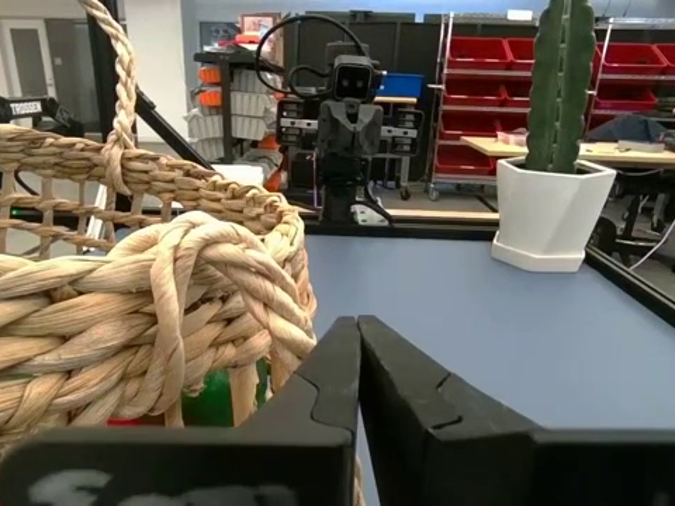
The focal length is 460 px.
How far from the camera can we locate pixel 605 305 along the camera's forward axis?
551 mm

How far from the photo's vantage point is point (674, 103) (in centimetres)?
470.4

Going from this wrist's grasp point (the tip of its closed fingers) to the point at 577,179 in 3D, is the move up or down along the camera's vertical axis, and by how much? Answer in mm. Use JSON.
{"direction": "up", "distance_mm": 111}

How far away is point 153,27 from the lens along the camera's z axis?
16.390ft

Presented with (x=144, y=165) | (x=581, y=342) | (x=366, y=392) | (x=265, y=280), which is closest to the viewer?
(x=366, y=392)

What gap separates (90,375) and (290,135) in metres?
0.51

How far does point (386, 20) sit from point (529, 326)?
15.725 ft

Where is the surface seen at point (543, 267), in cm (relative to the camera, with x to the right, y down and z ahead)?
(28.0, 2.0, 63.8)

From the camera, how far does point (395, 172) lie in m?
5.11

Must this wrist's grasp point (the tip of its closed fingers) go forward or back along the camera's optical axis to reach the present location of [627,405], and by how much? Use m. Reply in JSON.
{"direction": "forward", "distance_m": 0.270}

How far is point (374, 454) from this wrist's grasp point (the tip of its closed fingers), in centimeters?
3.0

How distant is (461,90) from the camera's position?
4.66 meters

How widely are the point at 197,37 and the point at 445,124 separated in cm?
280.9

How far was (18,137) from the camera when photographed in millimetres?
249

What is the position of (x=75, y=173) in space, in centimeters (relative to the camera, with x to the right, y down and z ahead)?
(-15.9, -4.8, 26.5)

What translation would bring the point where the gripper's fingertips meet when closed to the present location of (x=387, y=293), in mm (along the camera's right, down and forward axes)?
(55, 29, 444)

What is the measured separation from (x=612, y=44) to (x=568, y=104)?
515.8cm

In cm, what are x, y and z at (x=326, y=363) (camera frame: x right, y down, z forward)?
(-0.2, 1.9, 7.7)

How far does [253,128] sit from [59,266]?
283.6 centimetres

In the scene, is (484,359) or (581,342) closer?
(484,359)

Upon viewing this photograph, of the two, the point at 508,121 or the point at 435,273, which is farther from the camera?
the point at 508,121

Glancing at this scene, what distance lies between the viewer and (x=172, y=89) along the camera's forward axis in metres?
5.17

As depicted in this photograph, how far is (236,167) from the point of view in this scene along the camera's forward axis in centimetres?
259.7

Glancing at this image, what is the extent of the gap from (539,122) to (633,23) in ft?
17.68

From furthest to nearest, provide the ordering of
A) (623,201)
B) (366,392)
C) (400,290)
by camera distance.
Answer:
(623,201) → (400,290) → (366,392)

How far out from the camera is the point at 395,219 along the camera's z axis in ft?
2.64

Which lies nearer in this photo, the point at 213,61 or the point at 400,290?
the point at 400,290
